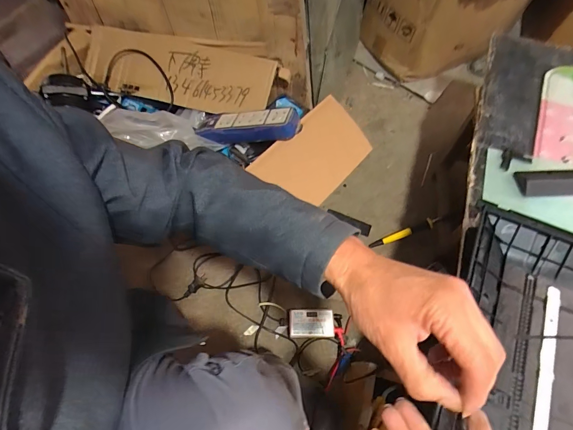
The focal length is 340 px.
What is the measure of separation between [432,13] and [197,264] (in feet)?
2.839

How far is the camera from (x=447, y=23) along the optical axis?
877mm

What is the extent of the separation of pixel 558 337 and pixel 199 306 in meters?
0.637

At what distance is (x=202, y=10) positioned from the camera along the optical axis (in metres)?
0.588

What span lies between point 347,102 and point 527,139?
520 mm

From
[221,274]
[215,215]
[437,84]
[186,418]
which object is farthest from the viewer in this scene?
[437,84]

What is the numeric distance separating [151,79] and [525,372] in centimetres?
76.6

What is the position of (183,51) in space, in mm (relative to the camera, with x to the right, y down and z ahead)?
(-202, -319, 660)

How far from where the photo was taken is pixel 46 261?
0.723 feet

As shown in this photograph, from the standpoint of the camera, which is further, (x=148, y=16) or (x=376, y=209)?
(x=376, y=209)

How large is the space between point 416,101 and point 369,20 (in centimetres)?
28.4

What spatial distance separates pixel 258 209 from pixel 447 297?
0.577 feet

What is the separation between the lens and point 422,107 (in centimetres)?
101.5

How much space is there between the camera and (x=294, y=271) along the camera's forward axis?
30.8cm

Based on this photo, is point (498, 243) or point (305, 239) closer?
point (305, 239)

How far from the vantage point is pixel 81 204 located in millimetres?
249

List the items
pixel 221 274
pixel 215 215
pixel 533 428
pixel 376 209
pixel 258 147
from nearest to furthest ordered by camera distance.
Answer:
pixel 215 215
pixel 533 428
pixel 258 147
pixel 221 274
pixel 376 209

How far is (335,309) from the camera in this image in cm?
75.8

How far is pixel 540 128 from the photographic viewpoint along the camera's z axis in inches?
23.74

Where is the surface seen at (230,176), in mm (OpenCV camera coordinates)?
(-58, -40, 346)

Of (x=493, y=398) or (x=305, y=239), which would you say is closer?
(x=305, y=239)

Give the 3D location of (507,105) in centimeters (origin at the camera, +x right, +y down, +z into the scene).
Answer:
(42.3, -21.0, 64.6)

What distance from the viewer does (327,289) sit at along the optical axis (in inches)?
13.45
